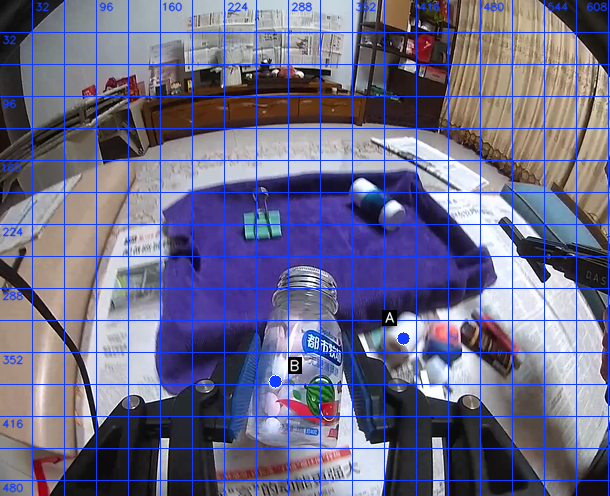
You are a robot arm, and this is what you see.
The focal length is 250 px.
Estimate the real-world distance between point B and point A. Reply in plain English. My estimate is 134 mm.
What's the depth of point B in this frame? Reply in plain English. That's 85 mm.
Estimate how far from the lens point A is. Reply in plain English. I'd say 182 mm.
